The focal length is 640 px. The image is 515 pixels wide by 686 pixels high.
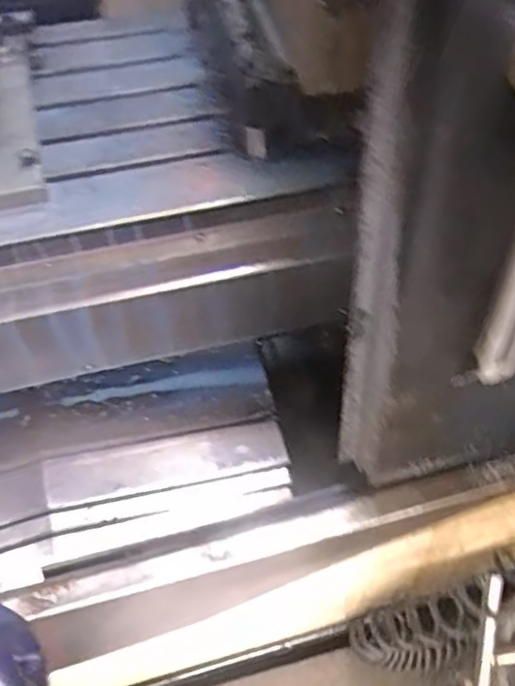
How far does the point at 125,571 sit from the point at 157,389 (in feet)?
1.704

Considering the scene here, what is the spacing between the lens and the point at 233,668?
3.683 ft

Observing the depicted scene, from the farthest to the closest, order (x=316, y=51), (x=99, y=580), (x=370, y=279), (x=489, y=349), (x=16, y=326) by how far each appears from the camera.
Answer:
1. (x=16, y=326)
2. (x=316, y=51)
3. (x=99, y=580)
4. (x=370, y=279)
5. (x=489, y=349)

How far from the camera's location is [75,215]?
105.6cm

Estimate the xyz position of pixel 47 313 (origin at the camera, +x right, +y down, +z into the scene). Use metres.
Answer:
(-0.328, -0.034, 1.090)

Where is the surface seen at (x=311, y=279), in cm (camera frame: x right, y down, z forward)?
(9.6, -9.7, 112.2)

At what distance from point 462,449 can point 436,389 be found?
5.60 inches

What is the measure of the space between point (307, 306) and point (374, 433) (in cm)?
42.5

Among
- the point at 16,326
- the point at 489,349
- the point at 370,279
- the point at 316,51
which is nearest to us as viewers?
the point at 489,349

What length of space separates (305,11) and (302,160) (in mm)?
297

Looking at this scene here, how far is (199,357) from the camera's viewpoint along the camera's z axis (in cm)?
131.4

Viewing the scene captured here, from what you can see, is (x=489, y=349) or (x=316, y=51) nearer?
(x=489, y=349)

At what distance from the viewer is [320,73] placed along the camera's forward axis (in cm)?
86.3

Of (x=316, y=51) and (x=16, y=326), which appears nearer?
(x=316, y=51)

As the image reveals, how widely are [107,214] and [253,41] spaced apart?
0.327m

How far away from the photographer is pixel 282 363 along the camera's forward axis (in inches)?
66.45

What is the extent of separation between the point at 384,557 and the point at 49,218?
713mm

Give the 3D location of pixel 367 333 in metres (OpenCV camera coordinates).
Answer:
(0.118, -0.005, 0.687)

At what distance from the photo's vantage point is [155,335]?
114.0cm

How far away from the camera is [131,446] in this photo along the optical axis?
1.186m

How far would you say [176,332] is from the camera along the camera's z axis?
3.720 feet

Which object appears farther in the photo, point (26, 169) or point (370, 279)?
point (26, 169)

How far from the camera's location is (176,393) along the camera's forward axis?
1.251 metres
